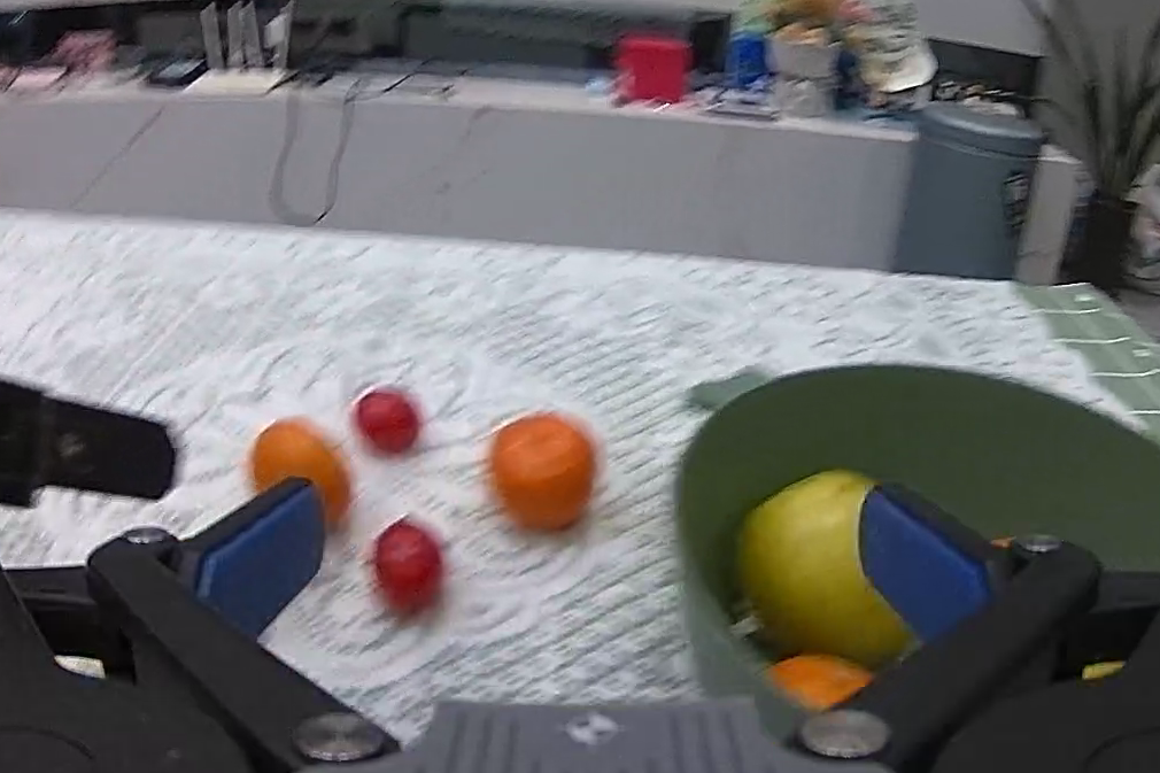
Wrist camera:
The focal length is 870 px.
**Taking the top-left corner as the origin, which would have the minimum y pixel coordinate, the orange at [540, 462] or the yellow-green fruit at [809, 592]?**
the orange

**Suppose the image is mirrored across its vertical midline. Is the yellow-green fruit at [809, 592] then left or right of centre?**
left

